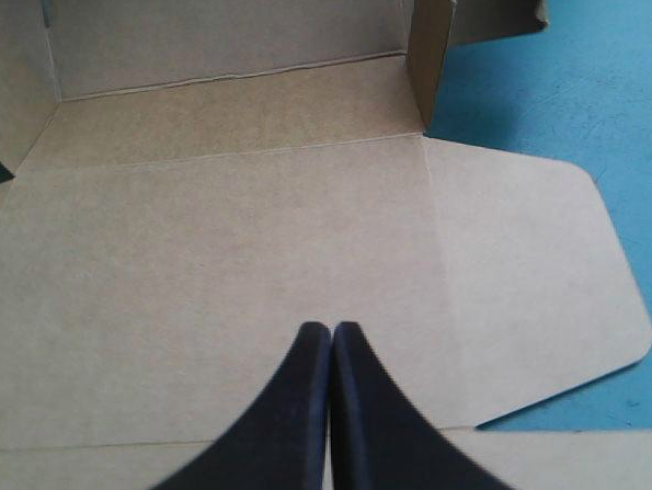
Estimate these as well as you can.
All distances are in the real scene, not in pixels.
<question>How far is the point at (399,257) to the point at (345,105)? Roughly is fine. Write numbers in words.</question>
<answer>Fourteen centimetres</answer>
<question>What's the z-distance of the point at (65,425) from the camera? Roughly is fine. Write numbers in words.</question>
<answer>Twenty-six centimetres</answer>
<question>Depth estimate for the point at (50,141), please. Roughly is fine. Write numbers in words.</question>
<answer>Forty centimetres</answer>
